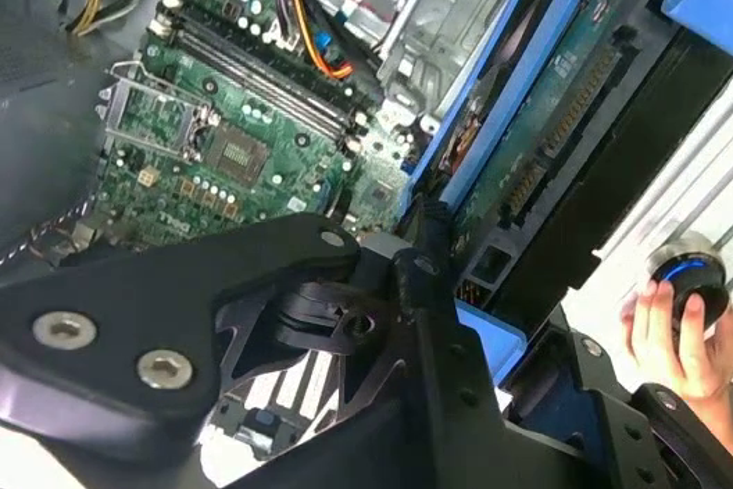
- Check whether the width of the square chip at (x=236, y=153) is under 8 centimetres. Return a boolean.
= True
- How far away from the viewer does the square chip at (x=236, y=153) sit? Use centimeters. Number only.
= 42.6
